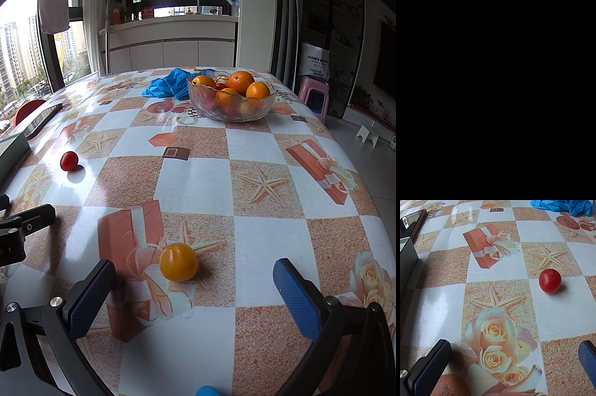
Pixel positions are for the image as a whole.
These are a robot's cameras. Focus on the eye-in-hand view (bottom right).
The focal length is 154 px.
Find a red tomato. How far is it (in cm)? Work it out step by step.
Pixel: (549, 280)
Edge pixels: (549, 268), (549, 294)
Apparent span = 294 − 268 = 26 px
True span ≈ 2.3 cm
Depth = focal length × true span / apparent span = 154 × 2.3 / 26 = 13.6 cm
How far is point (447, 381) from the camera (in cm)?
9.6
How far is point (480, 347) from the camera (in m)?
0.11
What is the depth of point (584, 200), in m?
0.26
